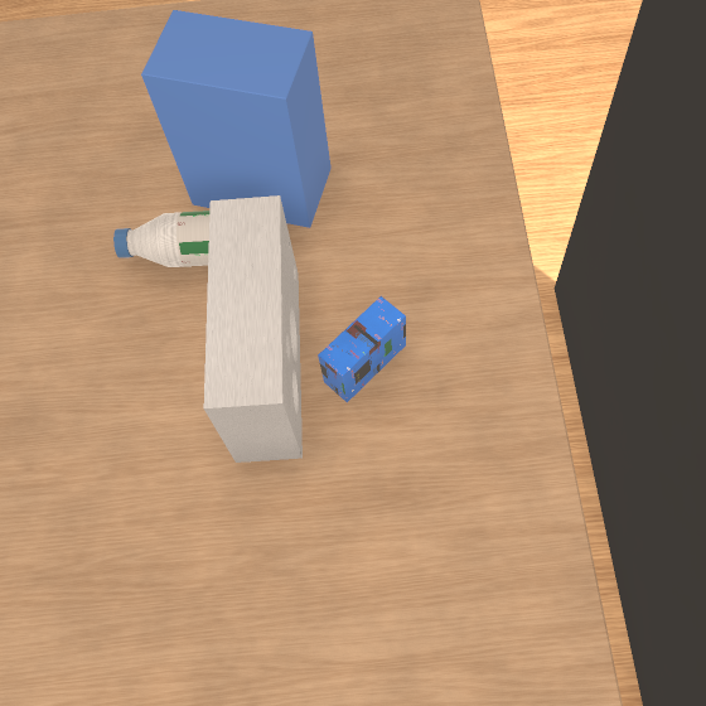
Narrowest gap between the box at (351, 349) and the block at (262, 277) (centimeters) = 2.3
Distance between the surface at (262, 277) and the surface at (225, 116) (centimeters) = 16.4
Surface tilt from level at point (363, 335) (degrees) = 0
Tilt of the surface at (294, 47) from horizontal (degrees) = 0
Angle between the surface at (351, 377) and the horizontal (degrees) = 89
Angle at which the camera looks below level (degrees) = 64
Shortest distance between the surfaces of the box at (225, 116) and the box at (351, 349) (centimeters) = 14.2
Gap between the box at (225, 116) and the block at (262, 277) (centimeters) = 5.7
